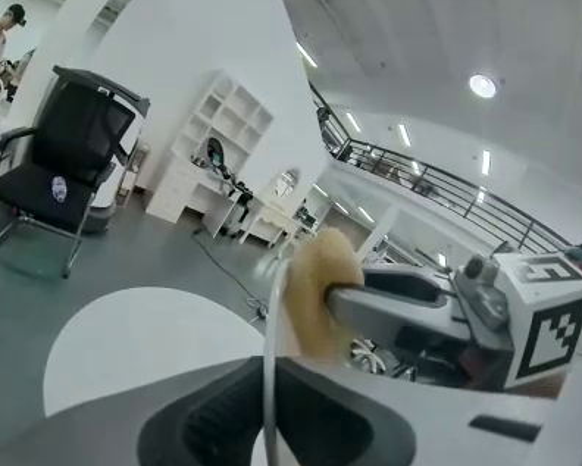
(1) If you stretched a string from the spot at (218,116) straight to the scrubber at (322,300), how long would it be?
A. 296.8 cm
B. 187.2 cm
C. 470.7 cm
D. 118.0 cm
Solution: A.
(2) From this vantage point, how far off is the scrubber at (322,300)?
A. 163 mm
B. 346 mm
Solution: A.
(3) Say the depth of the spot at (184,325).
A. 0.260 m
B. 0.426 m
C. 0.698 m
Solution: B.
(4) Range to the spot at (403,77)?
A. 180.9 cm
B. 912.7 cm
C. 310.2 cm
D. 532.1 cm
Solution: D.
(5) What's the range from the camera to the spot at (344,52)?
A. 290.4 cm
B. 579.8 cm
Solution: B.
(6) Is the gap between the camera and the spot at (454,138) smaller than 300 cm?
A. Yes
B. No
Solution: B.
